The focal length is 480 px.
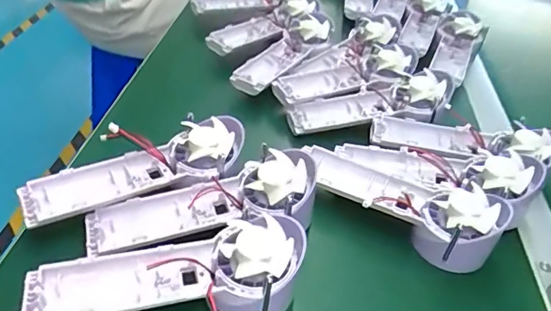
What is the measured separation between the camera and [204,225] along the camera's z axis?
35.3cm

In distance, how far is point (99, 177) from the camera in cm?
38.1

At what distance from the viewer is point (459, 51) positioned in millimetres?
647

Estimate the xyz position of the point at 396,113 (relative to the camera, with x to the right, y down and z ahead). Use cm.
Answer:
(12.6, -4.4, 49.6)

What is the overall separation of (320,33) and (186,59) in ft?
0.564

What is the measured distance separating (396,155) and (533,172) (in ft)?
0.373

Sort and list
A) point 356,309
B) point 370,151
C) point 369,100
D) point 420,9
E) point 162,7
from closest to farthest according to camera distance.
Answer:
point 356,309 < point 370,151 < point 369,100 < point 420,9 < point 162,7

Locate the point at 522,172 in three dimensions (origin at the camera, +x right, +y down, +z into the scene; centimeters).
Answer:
(20.6, 1.5, 39.8)

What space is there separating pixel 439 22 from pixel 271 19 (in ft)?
0.888

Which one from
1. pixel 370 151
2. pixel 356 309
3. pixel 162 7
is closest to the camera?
pixel 356 309

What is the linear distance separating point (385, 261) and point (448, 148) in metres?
0.133

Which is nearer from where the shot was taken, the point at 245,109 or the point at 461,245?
the point at 461,245

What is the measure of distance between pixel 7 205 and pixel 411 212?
2.097 m

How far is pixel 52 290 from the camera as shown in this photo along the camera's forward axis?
298 mm

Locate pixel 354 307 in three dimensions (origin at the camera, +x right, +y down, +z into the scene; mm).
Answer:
(68, 132, 412)

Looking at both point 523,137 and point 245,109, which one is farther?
point 245,109

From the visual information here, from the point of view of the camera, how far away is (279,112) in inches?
19.90

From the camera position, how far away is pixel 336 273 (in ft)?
1.363

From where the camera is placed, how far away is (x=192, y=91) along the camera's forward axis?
59.1cm

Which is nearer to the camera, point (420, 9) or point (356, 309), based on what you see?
point (356, 309)

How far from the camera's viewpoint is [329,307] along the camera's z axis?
42.1 centimetres

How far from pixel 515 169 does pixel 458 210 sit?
3.20 inches

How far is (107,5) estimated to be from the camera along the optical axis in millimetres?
989
